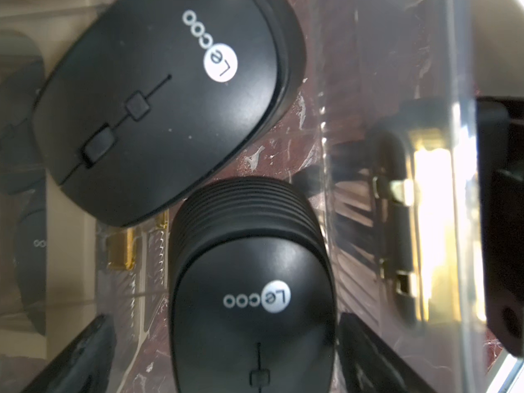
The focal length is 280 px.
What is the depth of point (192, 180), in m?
0.087
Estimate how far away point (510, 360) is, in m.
0.278
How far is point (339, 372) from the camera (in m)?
0.103
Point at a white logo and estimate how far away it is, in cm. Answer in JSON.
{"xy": [219, 56], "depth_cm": 8.1}
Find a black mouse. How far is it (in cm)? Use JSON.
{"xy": [177, 79], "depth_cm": 8.3}
